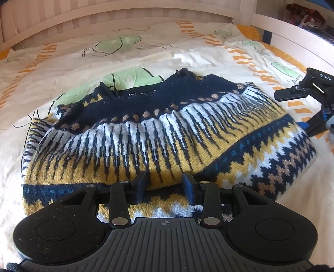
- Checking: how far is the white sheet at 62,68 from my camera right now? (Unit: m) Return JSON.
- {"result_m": 0.389}
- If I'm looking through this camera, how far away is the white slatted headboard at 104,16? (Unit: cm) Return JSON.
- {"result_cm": 70.7}
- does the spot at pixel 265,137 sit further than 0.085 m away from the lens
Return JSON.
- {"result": true}
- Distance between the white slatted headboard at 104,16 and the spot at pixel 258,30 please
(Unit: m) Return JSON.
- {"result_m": 1.049}
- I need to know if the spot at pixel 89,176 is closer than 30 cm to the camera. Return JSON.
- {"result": true}
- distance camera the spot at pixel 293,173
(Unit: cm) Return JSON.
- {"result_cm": 13.2}
